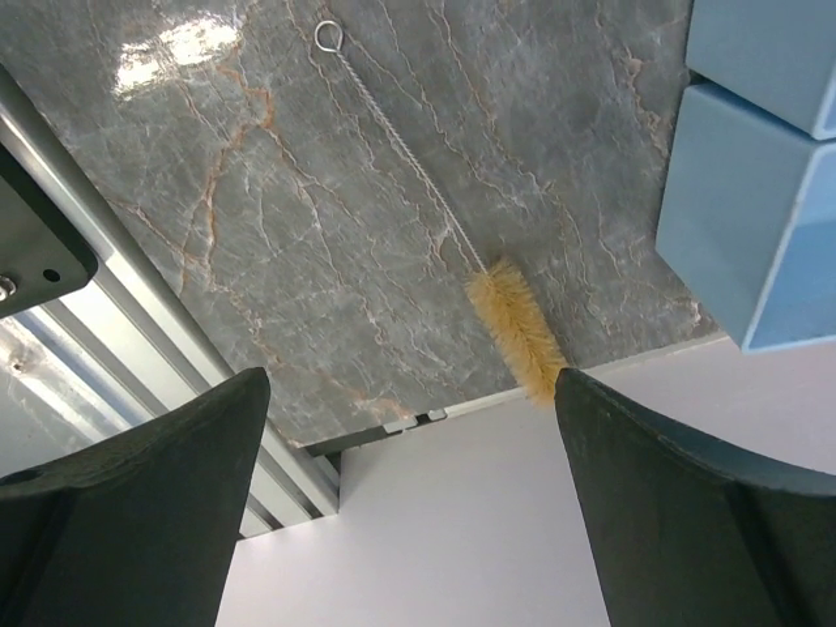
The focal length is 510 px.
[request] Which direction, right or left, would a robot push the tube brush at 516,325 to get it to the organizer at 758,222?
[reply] right
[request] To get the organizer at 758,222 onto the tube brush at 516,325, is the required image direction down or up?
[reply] down
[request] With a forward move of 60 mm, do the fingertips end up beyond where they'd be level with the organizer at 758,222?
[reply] yes
